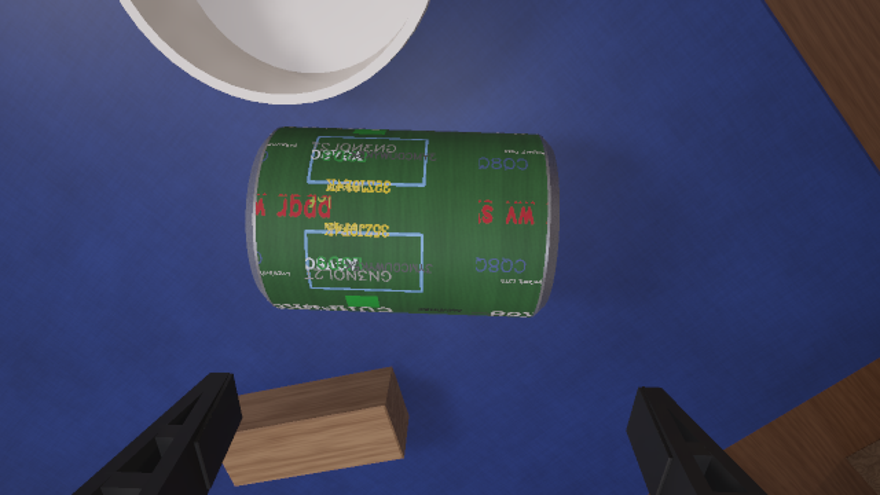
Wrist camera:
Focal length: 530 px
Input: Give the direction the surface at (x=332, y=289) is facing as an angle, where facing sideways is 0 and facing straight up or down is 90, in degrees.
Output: 67
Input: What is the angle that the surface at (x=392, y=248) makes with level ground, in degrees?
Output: 8
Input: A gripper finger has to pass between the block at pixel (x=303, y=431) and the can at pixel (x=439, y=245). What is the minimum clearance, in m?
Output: 0.062
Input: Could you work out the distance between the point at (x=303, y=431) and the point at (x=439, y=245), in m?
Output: 0.146
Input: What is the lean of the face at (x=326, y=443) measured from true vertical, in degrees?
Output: 90
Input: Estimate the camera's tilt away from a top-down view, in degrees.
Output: 24
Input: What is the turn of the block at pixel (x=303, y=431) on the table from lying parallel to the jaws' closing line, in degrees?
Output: 16
